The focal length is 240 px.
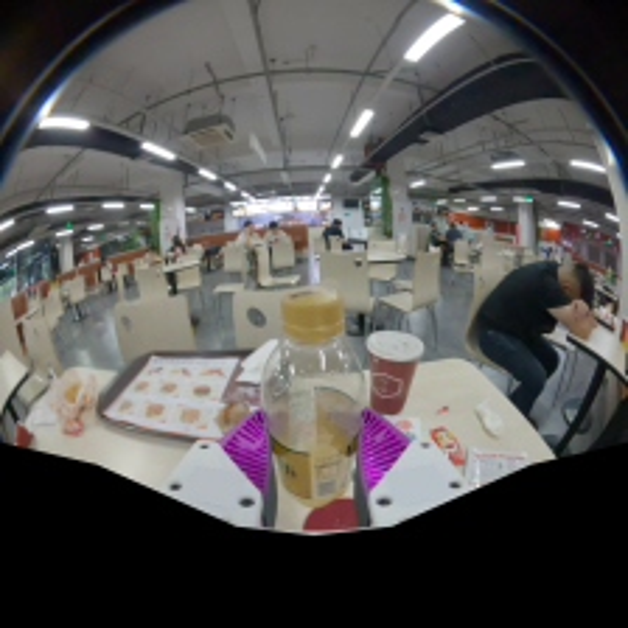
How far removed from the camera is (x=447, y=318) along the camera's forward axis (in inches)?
108.45

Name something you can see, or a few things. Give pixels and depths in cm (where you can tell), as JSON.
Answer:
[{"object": "tray", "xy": [175, 393], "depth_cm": 42.0}, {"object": "white table", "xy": [492, 421], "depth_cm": 29.9}, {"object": "clear plastic bottle", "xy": [312, 393]}]

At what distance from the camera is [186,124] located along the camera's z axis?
2.61 m

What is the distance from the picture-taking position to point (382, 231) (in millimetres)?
6212

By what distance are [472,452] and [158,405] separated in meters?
0.55

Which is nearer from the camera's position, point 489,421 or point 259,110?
point 489,421

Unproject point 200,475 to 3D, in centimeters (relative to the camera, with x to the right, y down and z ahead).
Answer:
(-4.2, 5.9, 6.6)

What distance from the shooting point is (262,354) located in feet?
1.68

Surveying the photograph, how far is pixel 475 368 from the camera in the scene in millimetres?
461

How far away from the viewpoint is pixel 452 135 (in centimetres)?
336.3

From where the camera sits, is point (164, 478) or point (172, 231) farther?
point (172, 231)

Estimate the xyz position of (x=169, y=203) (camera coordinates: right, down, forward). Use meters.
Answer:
(-4.210, -3.156, 5.611)

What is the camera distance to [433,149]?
170.52 inches

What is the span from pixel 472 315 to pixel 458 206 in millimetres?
7199

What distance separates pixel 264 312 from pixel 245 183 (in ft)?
24.91

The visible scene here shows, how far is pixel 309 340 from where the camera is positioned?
9.6cm

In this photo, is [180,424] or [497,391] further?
[497,391]

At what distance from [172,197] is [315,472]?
7666 millimetres
